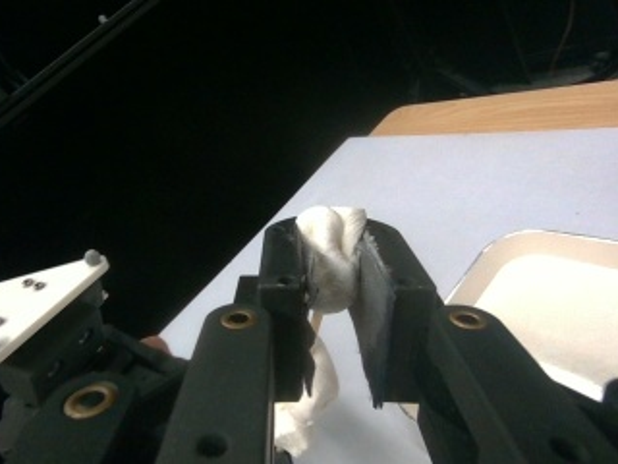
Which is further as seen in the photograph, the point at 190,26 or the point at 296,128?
the point at 296,128

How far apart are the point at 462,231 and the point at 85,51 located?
1006mm

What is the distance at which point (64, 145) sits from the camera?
979mm

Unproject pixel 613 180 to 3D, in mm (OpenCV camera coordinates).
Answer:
(211, -36, 302)

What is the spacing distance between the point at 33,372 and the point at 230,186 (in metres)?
1.079

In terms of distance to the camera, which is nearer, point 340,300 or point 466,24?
point 340,300

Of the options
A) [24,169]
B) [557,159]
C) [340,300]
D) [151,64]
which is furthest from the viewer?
[151,64]

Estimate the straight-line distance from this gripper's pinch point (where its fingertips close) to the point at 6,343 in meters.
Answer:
0.121

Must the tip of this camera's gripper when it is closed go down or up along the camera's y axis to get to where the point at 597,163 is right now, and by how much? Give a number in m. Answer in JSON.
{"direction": "up", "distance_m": 0.059}

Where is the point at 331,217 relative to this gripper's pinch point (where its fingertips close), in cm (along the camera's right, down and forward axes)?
(0.3, -1.2, -0.3)

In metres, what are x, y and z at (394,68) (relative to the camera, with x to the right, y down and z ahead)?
(0.286, -0.547, 1.419)

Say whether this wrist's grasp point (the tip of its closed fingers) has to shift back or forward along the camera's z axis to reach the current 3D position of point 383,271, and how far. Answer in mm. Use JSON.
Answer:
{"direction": "back", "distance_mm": 30}

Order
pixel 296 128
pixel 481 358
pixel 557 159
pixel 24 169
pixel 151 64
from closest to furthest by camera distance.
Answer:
pixel 481 358 < pixel 557 159 < pixel 24 169 < pixel 151 64 < pixel 296 128

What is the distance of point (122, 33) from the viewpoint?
1.001 meters

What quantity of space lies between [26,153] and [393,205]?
0.922 metres

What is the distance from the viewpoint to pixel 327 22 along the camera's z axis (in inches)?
49.86

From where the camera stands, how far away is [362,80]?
1.365 meters

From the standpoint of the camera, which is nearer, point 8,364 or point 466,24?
point 8,364

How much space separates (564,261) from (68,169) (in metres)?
1.054

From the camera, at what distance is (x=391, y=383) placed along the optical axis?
0.269ft

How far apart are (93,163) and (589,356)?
3.518ft

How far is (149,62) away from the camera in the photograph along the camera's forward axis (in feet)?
3.416

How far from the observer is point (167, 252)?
45.32 inches

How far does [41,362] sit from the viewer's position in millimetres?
158

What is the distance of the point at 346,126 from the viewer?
4.490 feet

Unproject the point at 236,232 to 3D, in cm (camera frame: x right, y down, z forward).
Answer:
(-21.7, 0.3, 123.9)

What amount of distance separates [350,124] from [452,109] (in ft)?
2.800
